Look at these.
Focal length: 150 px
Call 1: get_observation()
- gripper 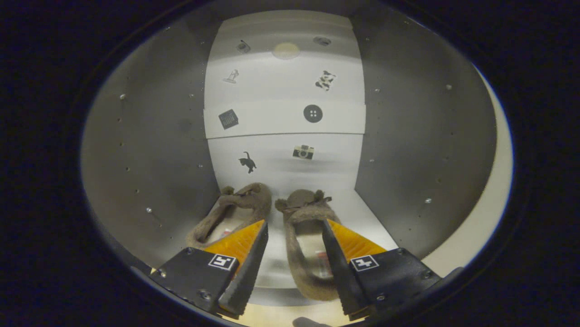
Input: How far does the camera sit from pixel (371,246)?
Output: The camera is 3.2 in from pixel (371,246).
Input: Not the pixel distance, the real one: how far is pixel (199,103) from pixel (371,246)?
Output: It comes to 13.9 in.
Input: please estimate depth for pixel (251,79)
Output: Approximately 8.8 in.
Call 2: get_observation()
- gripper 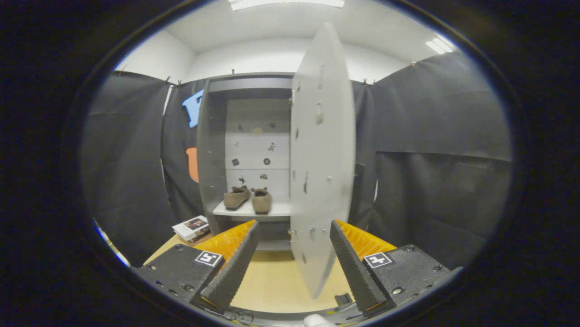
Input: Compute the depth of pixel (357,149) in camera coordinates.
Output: Around 43.7 in.
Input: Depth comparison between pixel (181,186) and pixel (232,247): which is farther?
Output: I'd go with pixel (181,186).
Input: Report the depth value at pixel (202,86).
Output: Somewhere near 37.0 in.
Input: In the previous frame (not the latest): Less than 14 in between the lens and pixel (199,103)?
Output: Yes
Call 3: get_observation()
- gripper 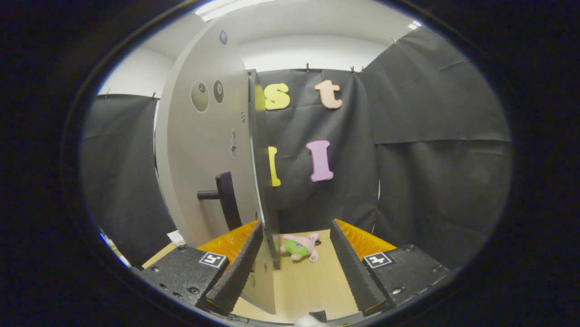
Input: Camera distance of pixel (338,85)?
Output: About 37.3 in from the camera.
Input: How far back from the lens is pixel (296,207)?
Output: I'd estimate 42.1 in.
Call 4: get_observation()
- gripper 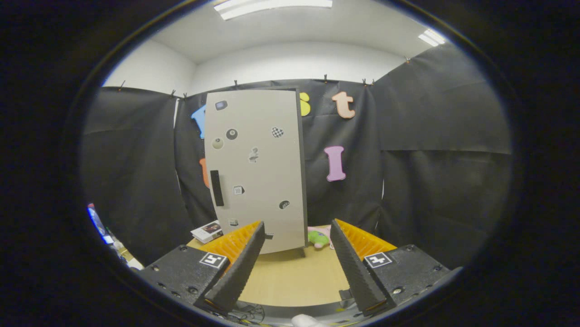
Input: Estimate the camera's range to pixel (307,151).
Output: 39.3 in, roughly.
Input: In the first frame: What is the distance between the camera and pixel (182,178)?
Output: About 7.4 in.
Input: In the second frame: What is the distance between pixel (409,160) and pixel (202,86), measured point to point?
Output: Approximately 71.7 in.
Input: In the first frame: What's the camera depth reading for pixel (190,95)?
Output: I'd estimate 7.3 in.
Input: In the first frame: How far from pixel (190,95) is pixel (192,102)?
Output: roughly 0.7 in
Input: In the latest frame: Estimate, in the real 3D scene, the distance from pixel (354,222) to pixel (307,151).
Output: It comes to 30.4 in.
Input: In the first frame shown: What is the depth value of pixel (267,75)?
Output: I'd say 8.8 in.
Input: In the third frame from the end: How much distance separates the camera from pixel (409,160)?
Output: It's roughly 30.3 in from the lens.
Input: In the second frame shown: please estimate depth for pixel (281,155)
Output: It's about 30.8 in away.
